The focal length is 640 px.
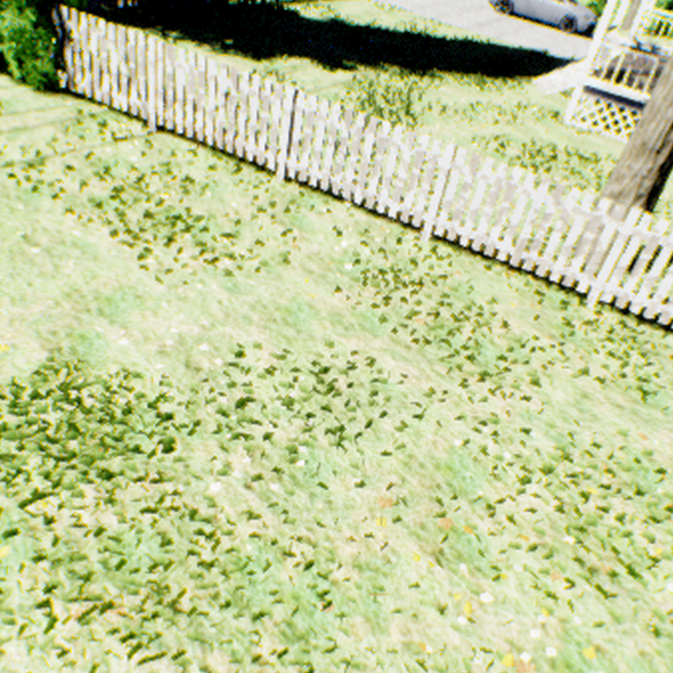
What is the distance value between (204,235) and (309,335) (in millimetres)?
2394

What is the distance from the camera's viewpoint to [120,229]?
27.1 feet

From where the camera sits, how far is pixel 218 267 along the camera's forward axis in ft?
25.8

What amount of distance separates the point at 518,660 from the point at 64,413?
4105mm

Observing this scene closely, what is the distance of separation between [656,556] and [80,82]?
442 inches

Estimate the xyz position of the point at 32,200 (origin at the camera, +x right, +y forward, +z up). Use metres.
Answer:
(-3.87, 8.48, 1.68)

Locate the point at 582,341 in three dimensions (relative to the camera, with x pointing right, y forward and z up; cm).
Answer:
(310, 801, -10)

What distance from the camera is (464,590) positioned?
4.62 meters

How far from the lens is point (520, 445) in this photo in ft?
20.2

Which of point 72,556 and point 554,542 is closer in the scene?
point 72,556

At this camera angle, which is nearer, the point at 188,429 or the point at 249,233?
the point at 188,429

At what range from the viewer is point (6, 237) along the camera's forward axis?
7.62 metres

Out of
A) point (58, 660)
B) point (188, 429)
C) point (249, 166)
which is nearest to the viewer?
point (58, 660)

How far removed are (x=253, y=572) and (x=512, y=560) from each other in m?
2.09

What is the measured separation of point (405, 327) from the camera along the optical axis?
24.8 feet

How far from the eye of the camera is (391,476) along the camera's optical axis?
5.49 m

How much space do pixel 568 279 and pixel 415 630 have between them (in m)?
5.92

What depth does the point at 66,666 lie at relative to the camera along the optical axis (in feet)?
12.1

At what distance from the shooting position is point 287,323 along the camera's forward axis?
718 centimetres

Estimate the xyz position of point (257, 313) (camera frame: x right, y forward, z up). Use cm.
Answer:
(-88, 724, 22)

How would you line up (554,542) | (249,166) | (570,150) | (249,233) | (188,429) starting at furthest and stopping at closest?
(570,150) > (249,166) > (249,233) > (188,429) > (554,542)

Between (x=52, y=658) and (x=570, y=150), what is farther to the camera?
(x=570, y=150)

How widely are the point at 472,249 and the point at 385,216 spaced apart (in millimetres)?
1474
